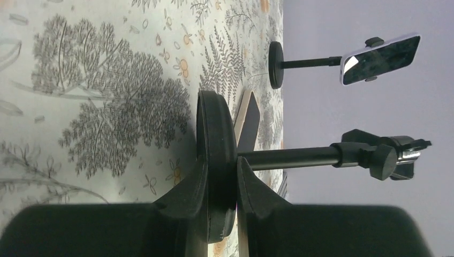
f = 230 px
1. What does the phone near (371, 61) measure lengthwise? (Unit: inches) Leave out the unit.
6.0
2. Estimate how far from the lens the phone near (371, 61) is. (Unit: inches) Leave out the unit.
18.2
